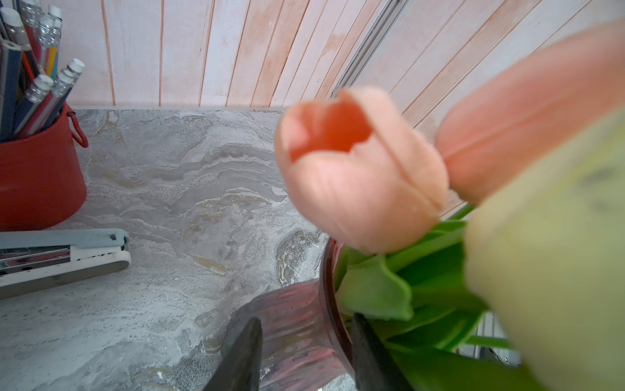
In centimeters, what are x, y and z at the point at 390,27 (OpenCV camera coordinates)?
(23.4, -45.1, 61.1)

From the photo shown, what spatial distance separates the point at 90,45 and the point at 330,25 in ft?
1.499

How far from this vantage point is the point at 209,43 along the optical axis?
0.378 m

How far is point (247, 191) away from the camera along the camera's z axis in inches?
15.22

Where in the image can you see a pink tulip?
[358, 176]

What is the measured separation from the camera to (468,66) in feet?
1.780

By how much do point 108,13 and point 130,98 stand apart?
11.6 cm

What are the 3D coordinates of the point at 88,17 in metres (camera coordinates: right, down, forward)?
(-0.269, -0.211, 0.270)

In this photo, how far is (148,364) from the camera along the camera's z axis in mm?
213

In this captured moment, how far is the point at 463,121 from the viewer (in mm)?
53

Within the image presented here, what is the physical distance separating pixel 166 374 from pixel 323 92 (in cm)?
71.0

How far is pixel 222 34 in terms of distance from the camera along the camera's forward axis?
1.251ft

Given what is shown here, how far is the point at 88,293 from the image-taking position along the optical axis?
0.716ft

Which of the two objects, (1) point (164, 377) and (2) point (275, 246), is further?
(2) point (275, 246)

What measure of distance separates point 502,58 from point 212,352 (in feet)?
2.522

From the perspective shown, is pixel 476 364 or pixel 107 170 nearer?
pixel 476 364

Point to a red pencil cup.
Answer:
[37,176]

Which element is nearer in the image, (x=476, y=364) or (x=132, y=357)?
(x=476, y=364)

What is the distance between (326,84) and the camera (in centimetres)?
67.8
